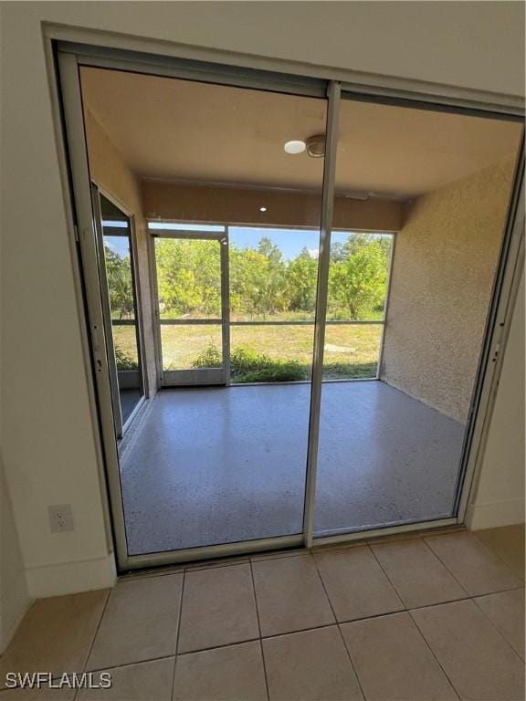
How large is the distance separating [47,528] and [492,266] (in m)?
3.55

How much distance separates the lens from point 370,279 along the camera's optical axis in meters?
2.93

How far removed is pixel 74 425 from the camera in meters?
1.19

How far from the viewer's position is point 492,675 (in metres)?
1.05

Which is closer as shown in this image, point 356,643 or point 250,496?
point 356,643

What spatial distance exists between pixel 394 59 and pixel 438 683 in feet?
7.48

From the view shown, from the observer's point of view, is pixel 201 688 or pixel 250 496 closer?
pixel 201 688

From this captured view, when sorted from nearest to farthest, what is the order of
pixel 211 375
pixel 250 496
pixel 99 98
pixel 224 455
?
1. pixel 99 98
2. pixel 250 496
3. pixel 224 455
4. pixel 211 375

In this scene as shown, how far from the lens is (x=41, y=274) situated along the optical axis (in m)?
1.04

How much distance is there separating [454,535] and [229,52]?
2.51m

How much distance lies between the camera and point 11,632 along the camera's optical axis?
45.3 inches

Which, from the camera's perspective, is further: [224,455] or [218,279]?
[218,279]

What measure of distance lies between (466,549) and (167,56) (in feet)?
8.57

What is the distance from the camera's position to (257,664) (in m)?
1.07

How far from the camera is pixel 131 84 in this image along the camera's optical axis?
4.67 feet

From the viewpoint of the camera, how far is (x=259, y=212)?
319cm

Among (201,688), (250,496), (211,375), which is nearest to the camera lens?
(201,688)

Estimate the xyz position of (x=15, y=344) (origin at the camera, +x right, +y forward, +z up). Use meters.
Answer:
(-0.93, 1.08, 0.02)

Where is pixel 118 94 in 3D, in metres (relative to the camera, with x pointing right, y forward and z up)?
(-0.77, 1.53, 1.36)

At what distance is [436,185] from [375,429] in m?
2.62

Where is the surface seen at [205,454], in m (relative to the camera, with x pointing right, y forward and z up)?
(-0.48, 2.40, -0.86)

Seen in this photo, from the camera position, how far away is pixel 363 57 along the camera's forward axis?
106cm

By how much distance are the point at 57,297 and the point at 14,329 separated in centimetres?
20
